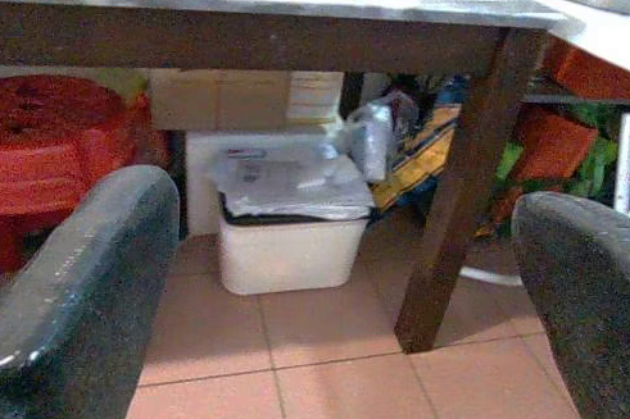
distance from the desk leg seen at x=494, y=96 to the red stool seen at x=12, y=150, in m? ~0.704 m
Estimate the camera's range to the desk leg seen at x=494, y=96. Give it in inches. ~30.1 in
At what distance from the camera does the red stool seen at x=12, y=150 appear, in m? ~0.747 m
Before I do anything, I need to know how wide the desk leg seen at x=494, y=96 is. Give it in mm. ~82 mm
